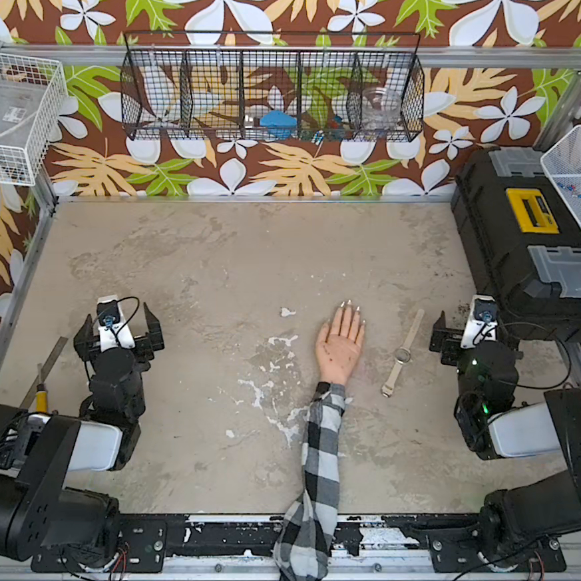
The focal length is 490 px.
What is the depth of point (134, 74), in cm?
95.6
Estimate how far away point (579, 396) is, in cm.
51.2
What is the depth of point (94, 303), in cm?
103.9
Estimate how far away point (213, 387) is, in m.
0.921
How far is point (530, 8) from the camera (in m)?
0.895
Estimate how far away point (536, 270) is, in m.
0.872
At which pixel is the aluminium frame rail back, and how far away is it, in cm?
(107, 48), 94.9 cm
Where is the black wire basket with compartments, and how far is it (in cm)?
(224, 86), 100.1 cm
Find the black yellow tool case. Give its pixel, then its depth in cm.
(537, 274), 86.9 cm
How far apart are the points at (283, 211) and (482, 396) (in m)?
0.646
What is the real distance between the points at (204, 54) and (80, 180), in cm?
49.8
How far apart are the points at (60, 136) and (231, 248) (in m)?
0.474
